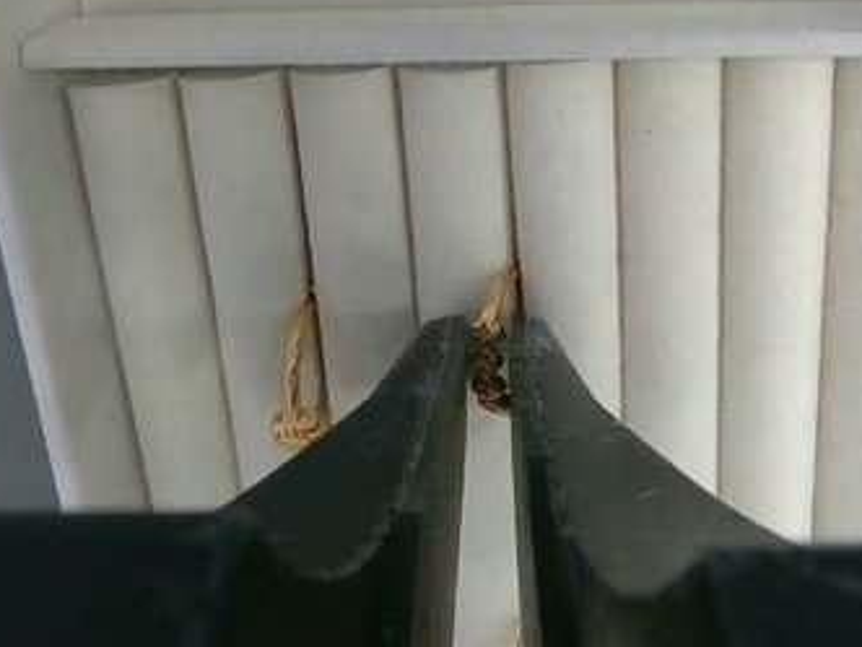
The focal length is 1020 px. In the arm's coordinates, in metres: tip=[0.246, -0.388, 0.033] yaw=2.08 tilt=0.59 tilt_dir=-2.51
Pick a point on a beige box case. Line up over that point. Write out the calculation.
Beige box case: at (728, 89)
Spot straight below the gripper: (484, 345)
Error right in the image ≈ 0.033 m
Error up in the image ≈ 0.037 m
Image right, in the arm's axes = (cos(yaw), sin(yaw)) = (cos(2.08), sin(2.08)) = (-0.487, 0.873)
Image up, in the arm's axes = (-sin(yaw), cos(yaw)) = (-0.873, -0.487)
Move = error right * image right + error up * image up = 0.033 * (-0.487, 0.873) + 0.037 * (-0.873, -0.487) = (-0.048, 0.011) m
Goal = tip + move = (0.246, -0.388) + (-0.048, 0.011) = (0.198, -0.377) m
Distance to move = sqrt((-0.048)^2 + 0.011^2) = 0.049 m
Already lined up (within 0.02 m)? 0.049 >= 0.02, so no
